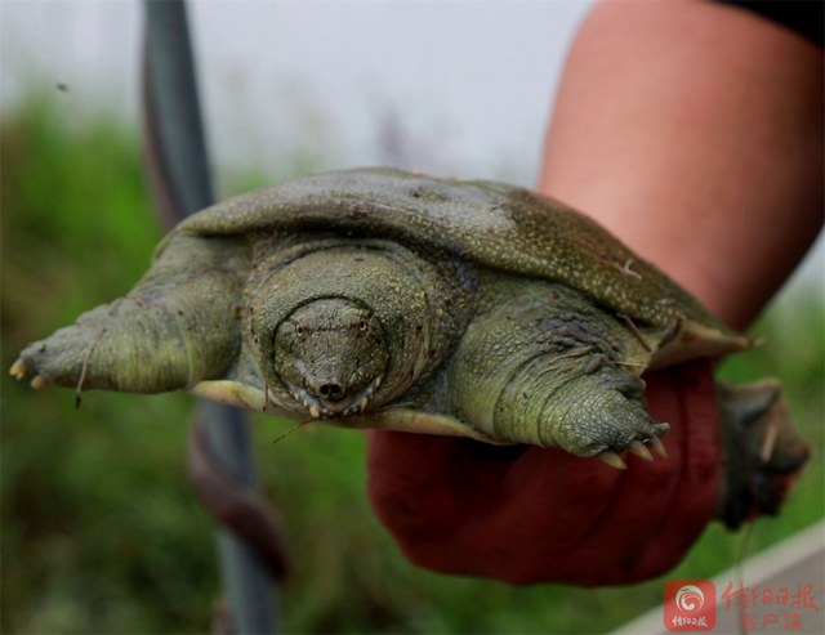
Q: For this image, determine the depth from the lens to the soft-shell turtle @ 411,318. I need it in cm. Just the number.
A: 36.2
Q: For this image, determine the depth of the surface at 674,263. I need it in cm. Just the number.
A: 46.7
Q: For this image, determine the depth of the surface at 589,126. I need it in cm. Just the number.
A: 50.4
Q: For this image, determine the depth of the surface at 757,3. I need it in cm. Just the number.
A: 48.5
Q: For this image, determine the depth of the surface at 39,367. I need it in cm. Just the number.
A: 36.6
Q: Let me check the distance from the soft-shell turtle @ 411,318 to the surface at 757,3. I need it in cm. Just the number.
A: 21.9
